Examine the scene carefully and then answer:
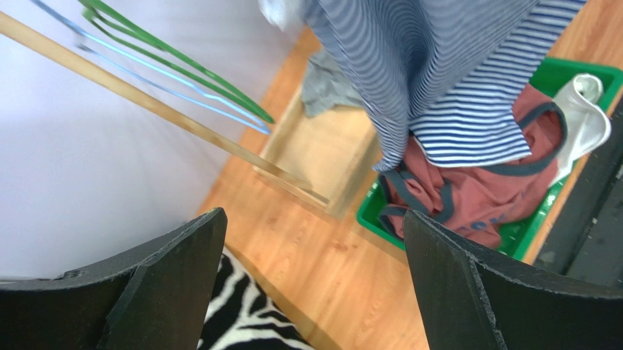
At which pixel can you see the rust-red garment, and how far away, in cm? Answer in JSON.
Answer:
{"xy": [475, 197], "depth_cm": 40.7}

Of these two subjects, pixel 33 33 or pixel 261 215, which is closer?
pixel 33 33

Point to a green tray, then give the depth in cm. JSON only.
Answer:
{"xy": [560, 73], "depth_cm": 48.3}

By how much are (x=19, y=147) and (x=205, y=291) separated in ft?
2.041

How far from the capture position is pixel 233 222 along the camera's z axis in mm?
781

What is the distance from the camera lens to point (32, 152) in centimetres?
54.6

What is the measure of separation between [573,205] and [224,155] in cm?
74.7

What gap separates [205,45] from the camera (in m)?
0.699

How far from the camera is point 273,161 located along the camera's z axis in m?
0.751

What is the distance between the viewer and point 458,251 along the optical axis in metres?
0.093

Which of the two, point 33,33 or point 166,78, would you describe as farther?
point 166,78

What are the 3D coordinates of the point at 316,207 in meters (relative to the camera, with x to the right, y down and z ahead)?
(0.001, 0.057, 0.621)

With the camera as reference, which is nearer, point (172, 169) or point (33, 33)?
point (33, 33)

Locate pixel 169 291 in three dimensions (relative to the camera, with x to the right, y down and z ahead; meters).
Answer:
(-0.043, 0.033, 0.092)

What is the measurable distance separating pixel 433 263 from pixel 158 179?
2.460 feet

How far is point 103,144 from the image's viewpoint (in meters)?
0.623

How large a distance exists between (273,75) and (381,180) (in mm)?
519

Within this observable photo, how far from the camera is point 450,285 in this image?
0.098m

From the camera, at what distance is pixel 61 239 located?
63.0 cm
